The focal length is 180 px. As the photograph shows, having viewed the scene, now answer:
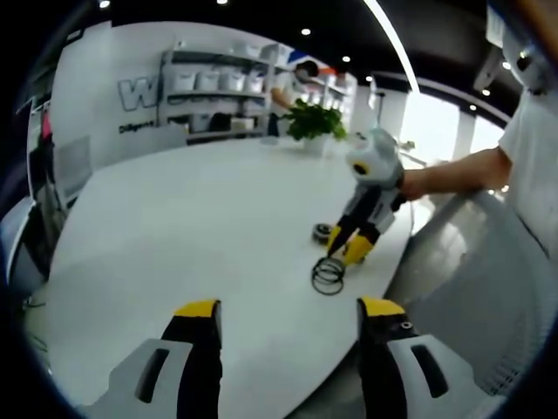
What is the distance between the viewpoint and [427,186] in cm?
24.5

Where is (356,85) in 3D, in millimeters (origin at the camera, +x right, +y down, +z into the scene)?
(1977, -3561, 3946)

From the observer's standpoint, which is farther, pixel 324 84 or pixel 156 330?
pixel 324 84

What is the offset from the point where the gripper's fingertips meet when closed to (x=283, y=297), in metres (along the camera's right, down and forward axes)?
(-0.005, 0.043, 0.095)

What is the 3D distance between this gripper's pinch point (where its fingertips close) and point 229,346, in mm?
99

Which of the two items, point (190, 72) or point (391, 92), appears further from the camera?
point (391, 92)

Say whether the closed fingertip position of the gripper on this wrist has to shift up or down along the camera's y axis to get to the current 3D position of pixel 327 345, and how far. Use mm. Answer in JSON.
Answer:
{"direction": "down", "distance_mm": 80}

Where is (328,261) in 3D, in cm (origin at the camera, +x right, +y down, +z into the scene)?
(6.7, 7.3, 27.2)

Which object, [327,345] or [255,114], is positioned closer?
[327,345]

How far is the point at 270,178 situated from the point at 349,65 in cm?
502.5

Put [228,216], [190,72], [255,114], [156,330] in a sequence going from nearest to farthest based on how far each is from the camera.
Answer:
[156,330] → [228,216] → [190,72] → [255,114]

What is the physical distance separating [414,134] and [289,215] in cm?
519.3

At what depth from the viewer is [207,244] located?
0.276m

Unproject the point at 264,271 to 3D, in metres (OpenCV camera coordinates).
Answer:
(-0.027, 0.078, 0.244)

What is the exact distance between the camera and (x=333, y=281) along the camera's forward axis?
236mm

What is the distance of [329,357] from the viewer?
143 mm

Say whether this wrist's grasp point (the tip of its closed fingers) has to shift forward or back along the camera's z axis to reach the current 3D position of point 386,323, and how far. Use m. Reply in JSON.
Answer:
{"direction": "back", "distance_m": 0.046}

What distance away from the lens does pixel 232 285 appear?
0.215 metres

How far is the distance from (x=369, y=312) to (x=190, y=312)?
0.099m

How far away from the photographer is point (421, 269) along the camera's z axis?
0.258 m

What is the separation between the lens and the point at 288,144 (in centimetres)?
119.5

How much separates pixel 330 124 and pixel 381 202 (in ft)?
2.389

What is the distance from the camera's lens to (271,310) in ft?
0.629

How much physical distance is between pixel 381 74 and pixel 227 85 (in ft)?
13.326

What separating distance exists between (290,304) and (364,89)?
18.087 feet

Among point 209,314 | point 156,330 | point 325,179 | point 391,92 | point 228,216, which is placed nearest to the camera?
point 209,314

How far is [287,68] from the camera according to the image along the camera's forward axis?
219.2 centimetres
